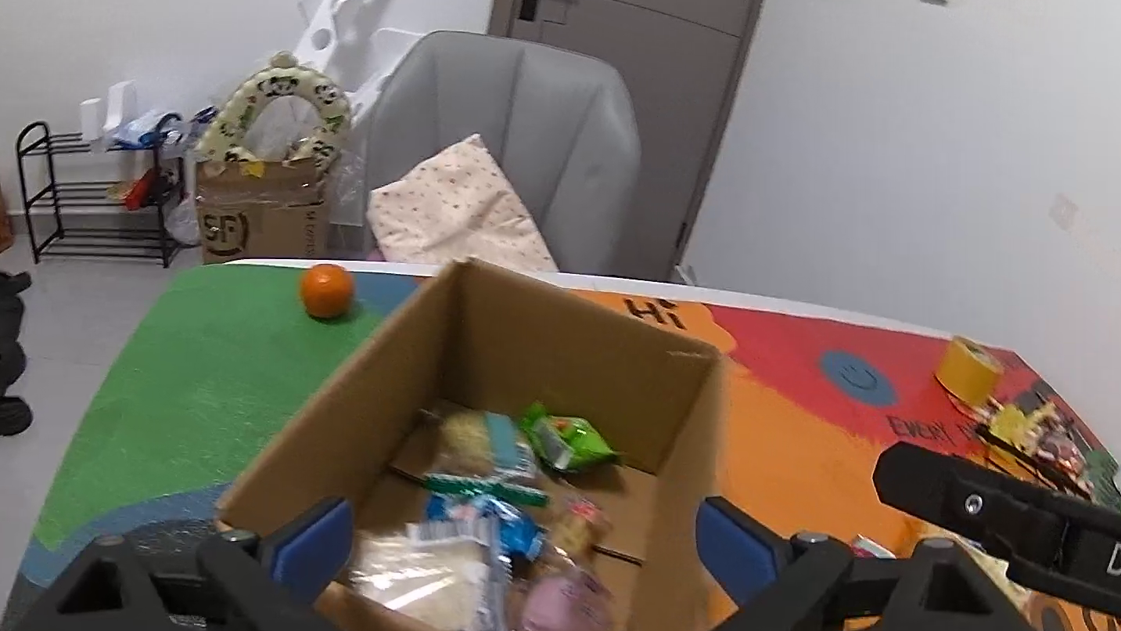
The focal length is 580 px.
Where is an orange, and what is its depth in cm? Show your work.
Pixel: (327, 291)
Edge pixels: (327, 264), (327, 322)
Span in the image = 322 - 264 = 58 px
Actual span ≈ 4.4 cm
Depth = focal length · actual span / span in the image = 580 · 4.4 / 58 = 44.0 cm
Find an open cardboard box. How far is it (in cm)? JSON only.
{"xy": [677, 407], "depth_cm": 32.2}
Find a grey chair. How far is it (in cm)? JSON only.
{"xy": [509, 141], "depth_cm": 102.5}
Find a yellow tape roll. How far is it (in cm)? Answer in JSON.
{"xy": [968, 369], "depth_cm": 52.5}
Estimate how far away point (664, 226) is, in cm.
216.1
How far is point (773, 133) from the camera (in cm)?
162.6
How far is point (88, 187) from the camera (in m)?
1.634
